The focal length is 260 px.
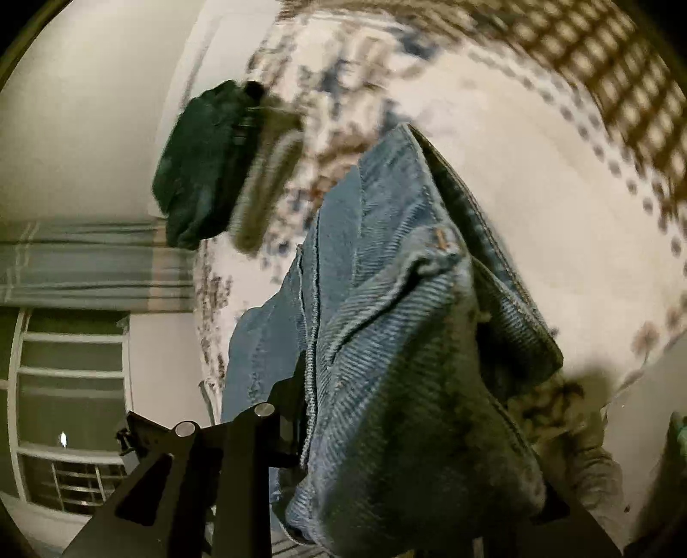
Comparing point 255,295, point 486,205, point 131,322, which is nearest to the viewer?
point 486,205

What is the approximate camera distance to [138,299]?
1.318 m

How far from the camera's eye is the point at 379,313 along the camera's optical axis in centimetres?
6.9

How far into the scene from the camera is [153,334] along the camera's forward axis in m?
1.369

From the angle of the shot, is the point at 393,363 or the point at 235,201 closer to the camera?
the point at 393,363

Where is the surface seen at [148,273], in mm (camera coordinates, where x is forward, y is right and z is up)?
(1452, -1327, 114)

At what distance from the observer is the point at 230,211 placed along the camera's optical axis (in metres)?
0.522

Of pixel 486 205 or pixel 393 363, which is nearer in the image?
pixel 393 363

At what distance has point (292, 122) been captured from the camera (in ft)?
1.403

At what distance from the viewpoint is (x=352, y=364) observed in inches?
2.63

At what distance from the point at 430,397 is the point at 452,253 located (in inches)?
1.44

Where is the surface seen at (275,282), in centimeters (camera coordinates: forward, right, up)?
(51.3, -13.1, 1.6)

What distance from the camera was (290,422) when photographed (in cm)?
7.3

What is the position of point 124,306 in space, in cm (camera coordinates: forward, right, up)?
(122.4, -135.7, -10.0)

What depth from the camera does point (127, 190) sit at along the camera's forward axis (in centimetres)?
130.8

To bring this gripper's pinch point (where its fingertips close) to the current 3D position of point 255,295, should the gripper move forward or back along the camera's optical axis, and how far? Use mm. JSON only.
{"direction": "forward", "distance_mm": 467}

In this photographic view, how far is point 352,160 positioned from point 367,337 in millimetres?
330

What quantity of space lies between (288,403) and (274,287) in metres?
0.455

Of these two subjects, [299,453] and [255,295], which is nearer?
[299,453]

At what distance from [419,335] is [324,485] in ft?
0.145

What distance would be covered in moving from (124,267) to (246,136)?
1610mm

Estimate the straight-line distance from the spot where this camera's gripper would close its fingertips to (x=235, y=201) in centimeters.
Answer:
49.7

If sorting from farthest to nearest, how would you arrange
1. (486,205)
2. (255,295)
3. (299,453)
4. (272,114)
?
1. (255,295)
2. (272,114)
3. (486,205)
4. (299,453)

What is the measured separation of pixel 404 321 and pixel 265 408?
0.052 m

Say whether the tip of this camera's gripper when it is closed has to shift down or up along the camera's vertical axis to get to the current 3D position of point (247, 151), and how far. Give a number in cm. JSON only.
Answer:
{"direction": "up", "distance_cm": 30.6}

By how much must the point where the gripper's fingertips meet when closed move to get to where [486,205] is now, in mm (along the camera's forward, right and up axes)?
(71, 127, 111)

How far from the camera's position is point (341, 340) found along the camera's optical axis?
0.242 feet
